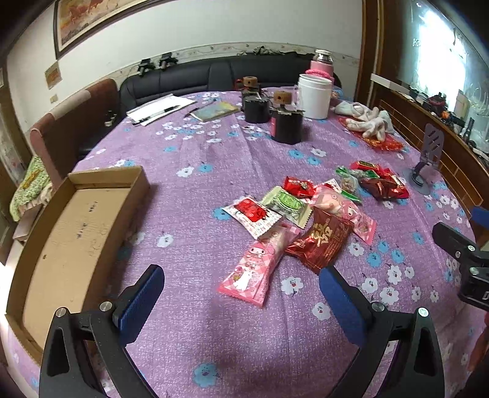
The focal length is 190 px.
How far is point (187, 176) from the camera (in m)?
0.268
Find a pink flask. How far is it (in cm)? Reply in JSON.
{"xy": [321, 62], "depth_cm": 36.0}
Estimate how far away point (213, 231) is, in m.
0.204
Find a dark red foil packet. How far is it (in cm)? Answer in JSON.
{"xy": [322, 242], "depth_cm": 16.9}
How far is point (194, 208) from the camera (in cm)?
22.6
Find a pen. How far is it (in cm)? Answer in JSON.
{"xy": [170, 108], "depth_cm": 47.7}
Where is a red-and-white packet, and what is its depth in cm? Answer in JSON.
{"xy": [251, 214], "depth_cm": 18.9}
